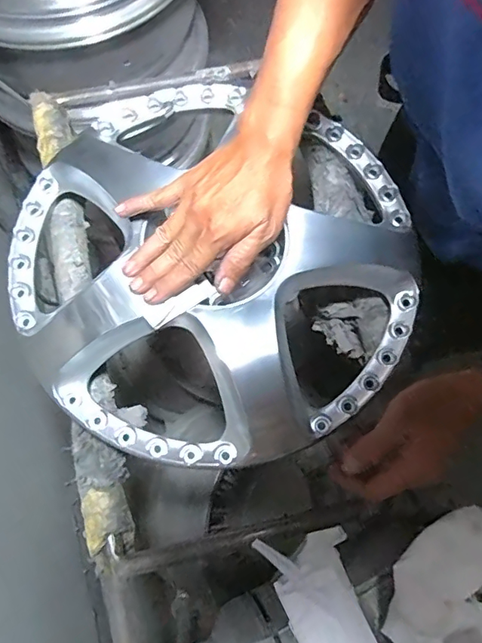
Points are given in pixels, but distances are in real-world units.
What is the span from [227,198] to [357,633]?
0.357 m

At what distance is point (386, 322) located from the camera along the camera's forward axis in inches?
19.06

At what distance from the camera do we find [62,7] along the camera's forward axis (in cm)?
65.5

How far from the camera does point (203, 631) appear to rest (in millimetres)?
867

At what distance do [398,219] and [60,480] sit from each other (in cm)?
79.1

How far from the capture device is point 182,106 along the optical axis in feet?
1.796

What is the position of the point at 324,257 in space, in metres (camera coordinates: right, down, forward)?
(0.081, -0.062, 0.457)

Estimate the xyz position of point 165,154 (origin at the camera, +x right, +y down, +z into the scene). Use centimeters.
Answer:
(-16.6, -36.8, 103.6)

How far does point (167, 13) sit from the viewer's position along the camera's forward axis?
73.4cm

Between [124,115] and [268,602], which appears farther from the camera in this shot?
[124,115]

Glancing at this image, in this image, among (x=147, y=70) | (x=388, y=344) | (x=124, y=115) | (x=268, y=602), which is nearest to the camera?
(x=268, y=602)

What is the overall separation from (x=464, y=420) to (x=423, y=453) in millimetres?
43

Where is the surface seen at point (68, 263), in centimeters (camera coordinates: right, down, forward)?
(-18.6, -6.3, 50.6)

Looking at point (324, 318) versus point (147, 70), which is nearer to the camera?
point (324, 318)

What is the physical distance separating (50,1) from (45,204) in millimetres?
346

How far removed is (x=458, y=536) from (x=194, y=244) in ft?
1.103

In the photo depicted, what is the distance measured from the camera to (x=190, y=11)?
32.23 inches

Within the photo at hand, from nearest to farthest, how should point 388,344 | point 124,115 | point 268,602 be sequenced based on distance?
point 268,602 < point 388,344 < point 124,115

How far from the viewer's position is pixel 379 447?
1.294 feet

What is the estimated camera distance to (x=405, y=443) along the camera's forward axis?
0.392 m

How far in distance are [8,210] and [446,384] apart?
1.113 m

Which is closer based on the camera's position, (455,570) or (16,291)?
(455,570)

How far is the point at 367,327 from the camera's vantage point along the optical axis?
499 mm
